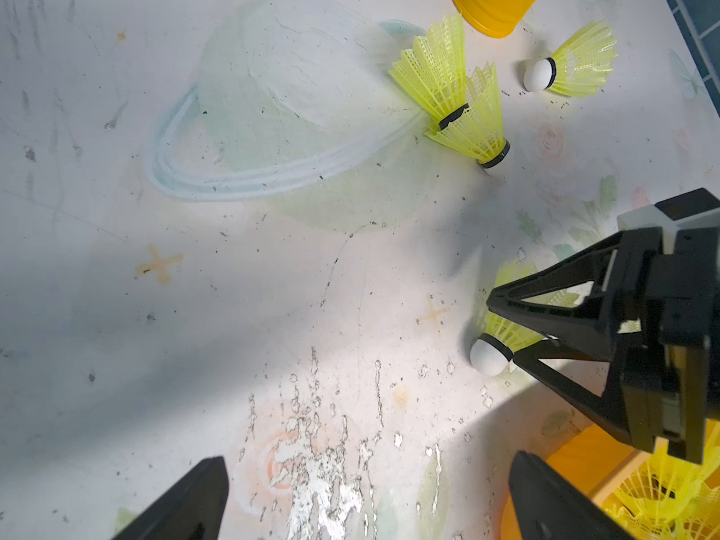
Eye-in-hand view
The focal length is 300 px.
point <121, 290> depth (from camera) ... 170 mm
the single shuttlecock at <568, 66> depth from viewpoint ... 313 mm
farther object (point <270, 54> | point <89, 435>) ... Point <270, 54>
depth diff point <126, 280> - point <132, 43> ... -33 mm
